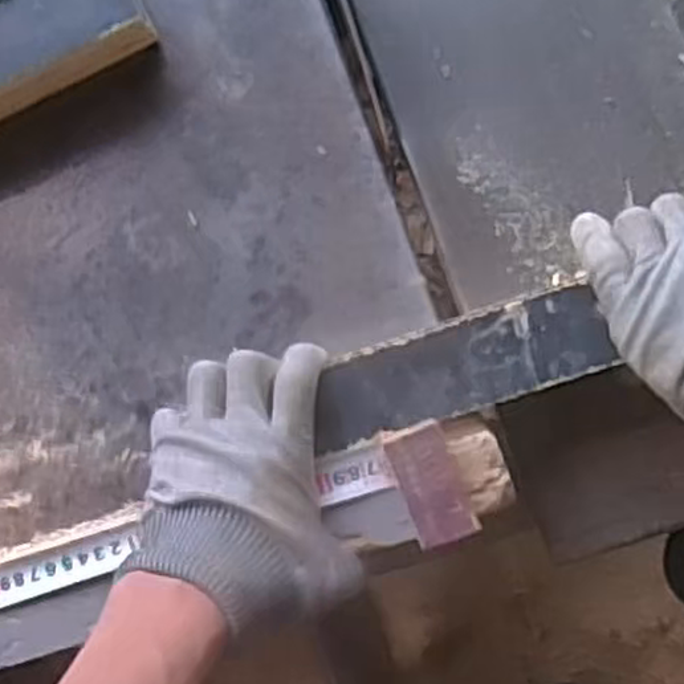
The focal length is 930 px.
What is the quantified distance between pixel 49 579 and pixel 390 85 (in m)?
0.357

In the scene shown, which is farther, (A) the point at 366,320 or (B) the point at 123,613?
(A) the point at 366,320

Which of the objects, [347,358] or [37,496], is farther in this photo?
[37,496]

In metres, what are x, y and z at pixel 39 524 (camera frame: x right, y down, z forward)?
(-0.195, 0.117, 0.583)

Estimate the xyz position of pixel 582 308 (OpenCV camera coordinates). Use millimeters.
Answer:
(126, -18, 509)

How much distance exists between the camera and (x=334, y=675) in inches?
23.64

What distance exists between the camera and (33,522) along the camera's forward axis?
584 mm

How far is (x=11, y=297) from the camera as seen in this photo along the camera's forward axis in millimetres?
590

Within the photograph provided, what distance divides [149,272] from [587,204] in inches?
10.61

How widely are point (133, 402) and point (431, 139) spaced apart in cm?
24.7

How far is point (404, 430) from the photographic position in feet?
1.659

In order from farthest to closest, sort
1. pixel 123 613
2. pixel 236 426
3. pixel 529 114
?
pixel 529 114, pixel 236 426, pixel 123 613

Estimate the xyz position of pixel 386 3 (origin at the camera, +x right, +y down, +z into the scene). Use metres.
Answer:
(0.026, -0.209, 0.580)

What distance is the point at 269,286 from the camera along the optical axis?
22.74 inches

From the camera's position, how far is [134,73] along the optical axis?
0.594 m

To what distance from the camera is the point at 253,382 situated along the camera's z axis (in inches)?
20.18

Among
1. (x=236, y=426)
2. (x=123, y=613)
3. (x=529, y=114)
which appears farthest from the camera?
(x=529, y=114)

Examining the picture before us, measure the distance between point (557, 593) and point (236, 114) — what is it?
89.1 centimetres

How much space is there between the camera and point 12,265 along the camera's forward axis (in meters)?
0.591

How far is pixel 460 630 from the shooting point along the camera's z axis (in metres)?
1.250

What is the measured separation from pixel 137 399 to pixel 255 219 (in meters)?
0.136

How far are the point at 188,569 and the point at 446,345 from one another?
0.184 m
